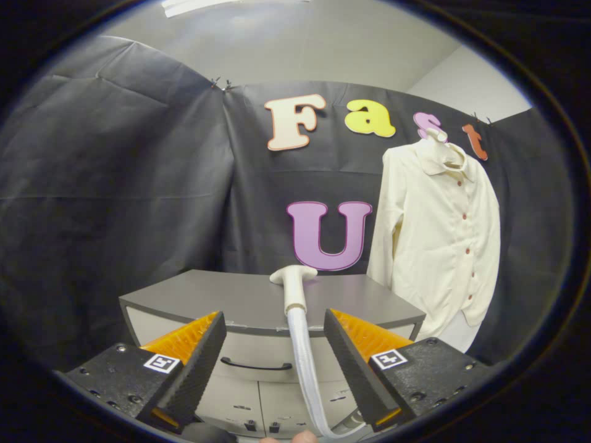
Prompt: Which of the cream button-front shirt at [438, 237] and the dark drawer handle at [256, 366] is the camera farther from?
Response: The cream button-front shirt

Prompt: I'd like the distance from the camera to point [409, 338]. Give it in cm.
Response: 23.0cm

Prompt: Which is farther away in this picture, point [362, 214] or the white ribbed hose at [304, 363]?
Response: Point [362, 214]

Prompt: Give me the range from the camera to point [131, 122]. Give it in cm.
Response: 34.9cm

Prompt: camera to point [411, 107] distance pls
Give it in cm.
Response: 78.3cm

Prompt: Who's closer to the camera, point [139, 232] or point [176, 311]?
Response: Point [176, 311]

Prompt: Find the distance between point [374, 205] and the camera. Give it in cm.
Response: 72.4cm

